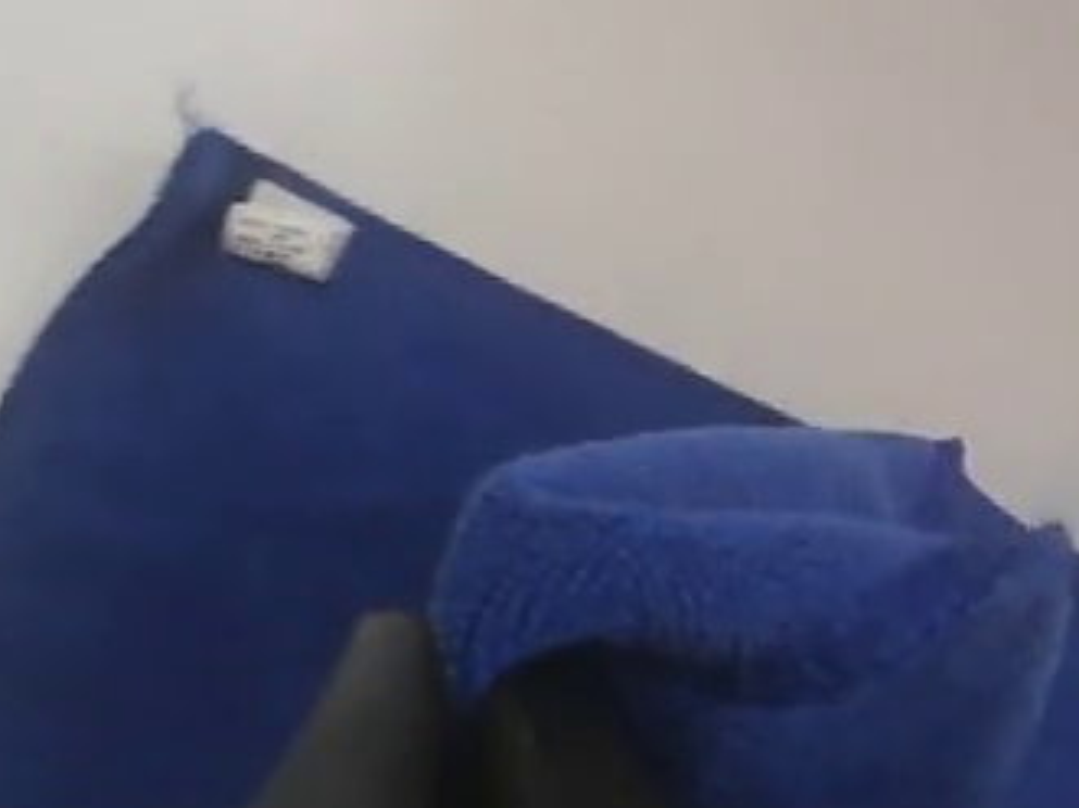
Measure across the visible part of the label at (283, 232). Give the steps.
Real size: about 3.0 cm
Opposite edges: (230, 208), (339, 259)
Apparent size = sqrt((339 - 230)^2 + (259 - 208)^2) = 120 px
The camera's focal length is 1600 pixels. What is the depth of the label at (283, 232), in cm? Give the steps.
Distance = focal length * real size / apparent size = 1600 * 3.0 / 120 = 40.0 cm
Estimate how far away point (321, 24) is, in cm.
41.9
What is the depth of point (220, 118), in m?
0.407
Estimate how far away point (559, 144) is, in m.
0.408
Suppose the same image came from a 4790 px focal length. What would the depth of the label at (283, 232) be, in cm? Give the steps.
Distance = focal length * real size / apparent size = 4790 * 3.0 / 120 = 119.8 cm
